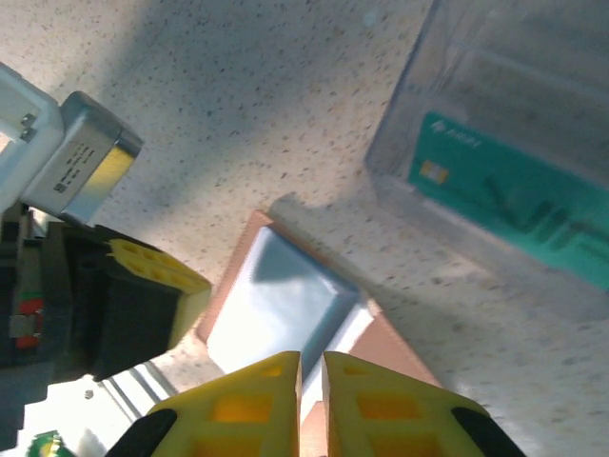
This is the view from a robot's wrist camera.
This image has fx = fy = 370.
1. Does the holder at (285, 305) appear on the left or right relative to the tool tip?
Left.
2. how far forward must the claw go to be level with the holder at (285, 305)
4.0 inches.
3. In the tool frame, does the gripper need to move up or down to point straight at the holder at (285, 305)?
Down.
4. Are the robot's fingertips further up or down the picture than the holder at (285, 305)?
Down.
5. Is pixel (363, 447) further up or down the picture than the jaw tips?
Down.
